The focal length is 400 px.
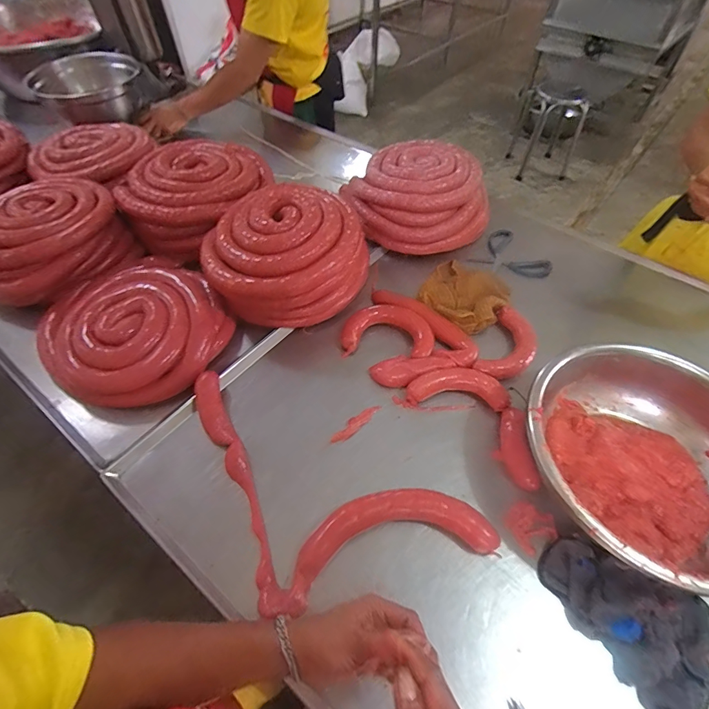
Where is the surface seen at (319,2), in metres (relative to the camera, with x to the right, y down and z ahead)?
(-0.093, -0.950, 1.077)

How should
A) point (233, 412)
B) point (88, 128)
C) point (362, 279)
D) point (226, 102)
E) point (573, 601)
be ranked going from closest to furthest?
point (573, 601) → point (233, 412) → point (362, 279) → point (88, 128) → point (226, 102)

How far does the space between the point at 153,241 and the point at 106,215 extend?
0.14 m

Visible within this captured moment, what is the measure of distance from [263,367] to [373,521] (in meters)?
0.34

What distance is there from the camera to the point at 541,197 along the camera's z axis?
2.39m

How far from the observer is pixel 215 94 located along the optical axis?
120.8 centimetres

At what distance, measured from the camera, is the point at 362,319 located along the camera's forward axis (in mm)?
776

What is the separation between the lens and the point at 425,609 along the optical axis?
517 millimetres

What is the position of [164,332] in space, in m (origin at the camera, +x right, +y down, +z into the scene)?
(-0.334, -0.039, 0.702)

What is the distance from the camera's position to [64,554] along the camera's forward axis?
1229 mm

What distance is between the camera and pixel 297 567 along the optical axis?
530 millimetres

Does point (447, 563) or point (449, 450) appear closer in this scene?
point (447, 563)

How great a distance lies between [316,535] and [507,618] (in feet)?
0.88

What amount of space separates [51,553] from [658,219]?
1885 millimetres

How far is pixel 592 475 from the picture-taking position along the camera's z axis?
59.4 centimetres

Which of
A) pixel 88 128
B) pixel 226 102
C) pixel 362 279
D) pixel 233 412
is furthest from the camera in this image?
pixel 226 102

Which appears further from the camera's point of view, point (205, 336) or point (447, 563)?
point (205, 336)

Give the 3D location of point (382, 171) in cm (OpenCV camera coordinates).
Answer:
(6.6, -43.3, 94.4)

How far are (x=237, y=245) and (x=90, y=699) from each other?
628 millimetres

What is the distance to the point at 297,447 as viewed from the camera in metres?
0.66

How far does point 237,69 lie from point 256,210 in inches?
25.39

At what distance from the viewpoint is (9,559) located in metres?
1.18

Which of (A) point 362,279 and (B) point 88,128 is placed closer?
(A) point 362,279
